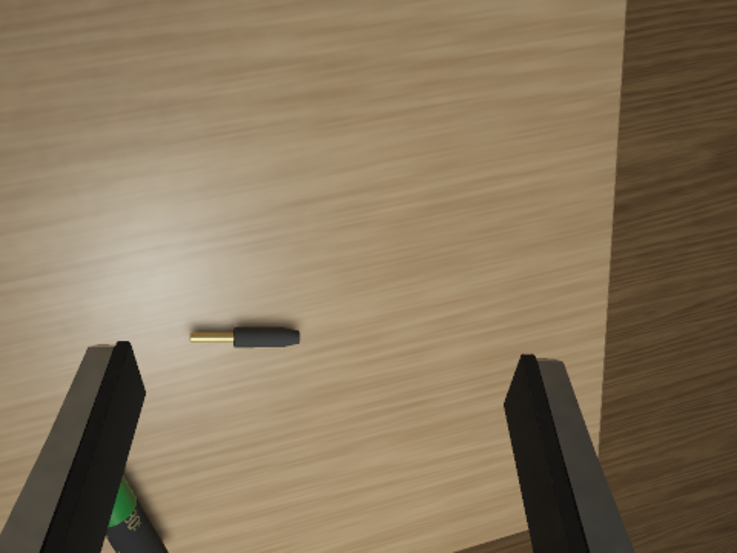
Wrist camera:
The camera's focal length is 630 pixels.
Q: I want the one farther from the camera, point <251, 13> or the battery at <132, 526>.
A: The battery at <132, 526>
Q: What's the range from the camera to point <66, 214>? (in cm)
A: 22.3 centimetres
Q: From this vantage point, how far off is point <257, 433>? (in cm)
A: 28.3 centimetres
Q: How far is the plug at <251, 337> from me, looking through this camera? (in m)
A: 0.255 metres
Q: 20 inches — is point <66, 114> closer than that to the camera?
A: Yes
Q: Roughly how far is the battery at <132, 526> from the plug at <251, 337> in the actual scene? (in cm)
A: 9.7 centimetres
